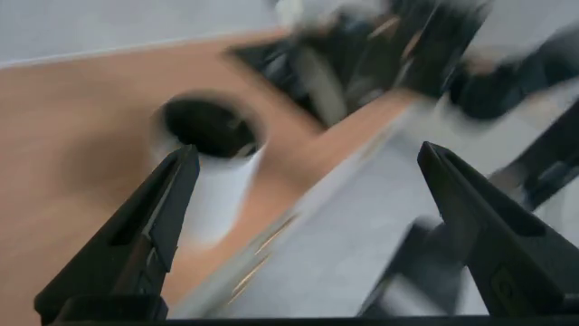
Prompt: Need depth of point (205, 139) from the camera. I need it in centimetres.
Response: Roughly 39.4 cm

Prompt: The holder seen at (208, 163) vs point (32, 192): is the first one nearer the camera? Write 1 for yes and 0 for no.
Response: 1

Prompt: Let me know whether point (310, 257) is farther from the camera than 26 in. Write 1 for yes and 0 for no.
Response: 1

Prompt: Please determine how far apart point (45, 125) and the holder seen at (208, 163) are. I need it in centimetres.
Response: Roughly 40.8 cm

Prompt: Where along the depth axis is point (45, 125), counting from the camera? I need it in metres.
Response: Roughly 0.533 m

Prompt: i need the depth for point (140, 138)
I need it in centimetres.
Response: Roughly 59.2 cm

